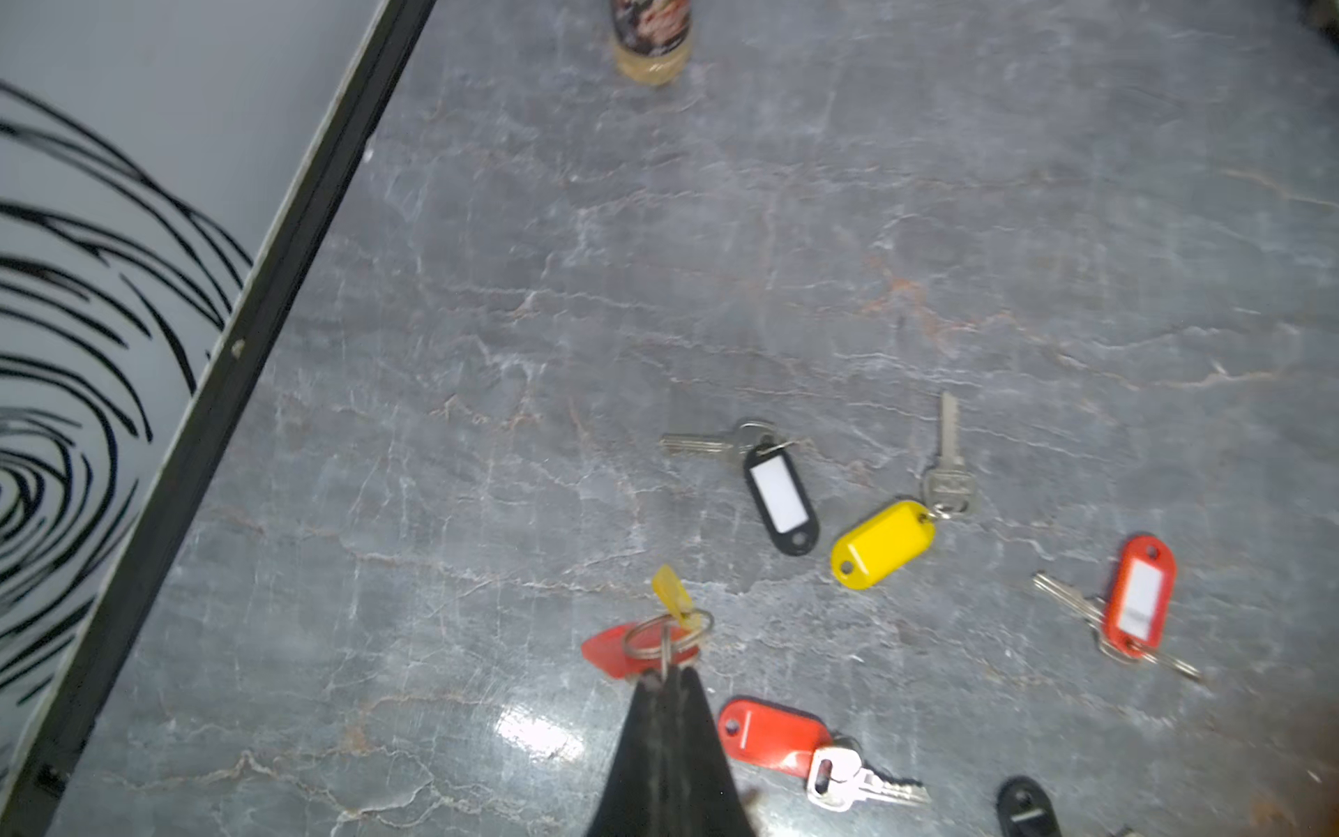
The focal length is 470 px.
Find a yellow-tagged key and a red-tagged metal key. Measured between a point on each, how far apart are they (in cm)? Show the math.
Yellow-tagged key: pixel (895, 536), depth ≈ 20.4 cm
Red-tagged metal key: pixel (602, 649), depth ≈ 20.1 cm
Difference across the image ≈ 13.5 cm
Depth difference = 20.4 - 20.1 = 0.3 cm
Total distance = √(difference across the image² + depth difference²) = √(13.5² + 0.3²) = 13.5 cm
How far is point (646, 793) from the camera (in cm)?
6.2
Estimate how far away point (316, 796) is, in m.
0.195
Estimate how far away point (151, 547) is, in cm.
21.2
